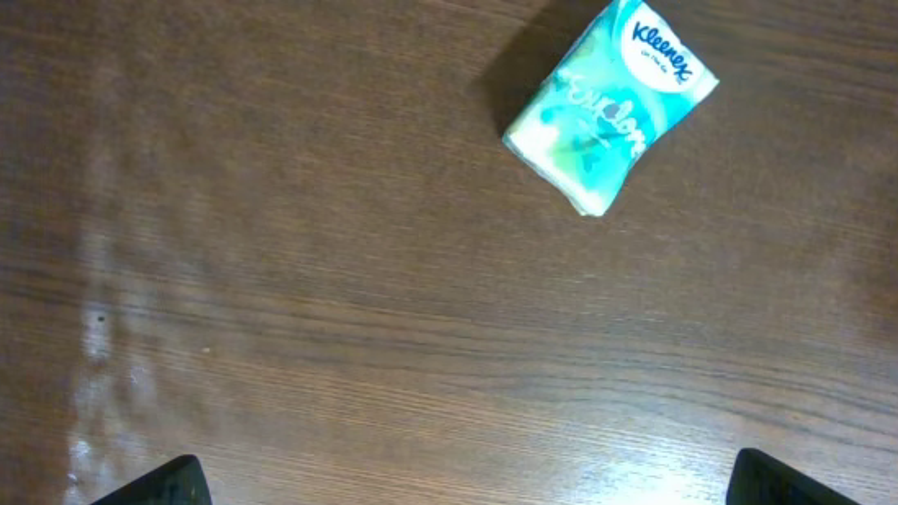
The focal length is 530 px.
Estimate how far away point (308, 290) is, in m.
0.255
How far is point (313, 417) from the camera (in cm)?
27.0
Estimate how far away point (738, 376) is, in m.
0.272
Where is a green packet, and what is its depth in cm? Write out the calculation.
Position in the image: (628, 82)
Endpoints: (545, 177), (673, 32)
Span in the image = √((673 − 545)² + (177 − 32)²) = 193 px
Physical span ≈ 7.4 cm
Depth = focal length × physical span ÷ span in the image = 530 × 7.4 ÷ 193 = 20.3 cm
